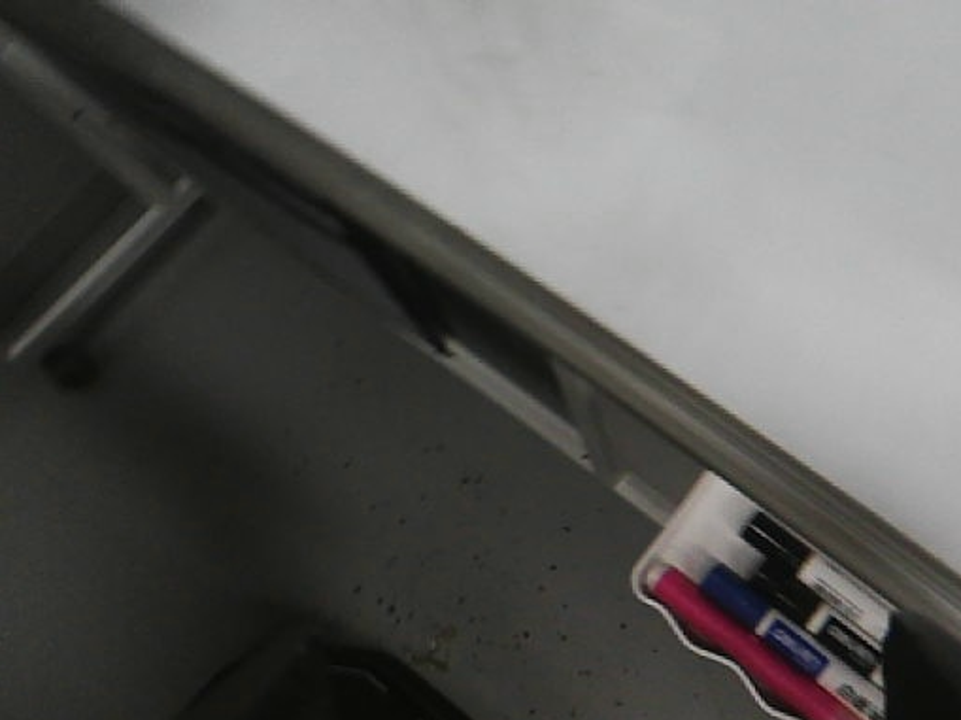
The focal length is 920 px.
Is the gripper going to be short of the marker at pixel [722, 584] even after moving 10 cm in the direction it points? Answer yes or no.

yes

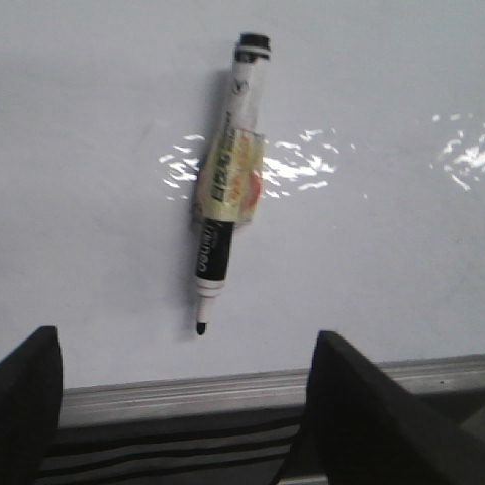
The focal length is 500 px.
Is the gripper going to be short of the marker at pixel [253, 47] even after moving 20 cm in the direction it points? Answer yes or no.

no

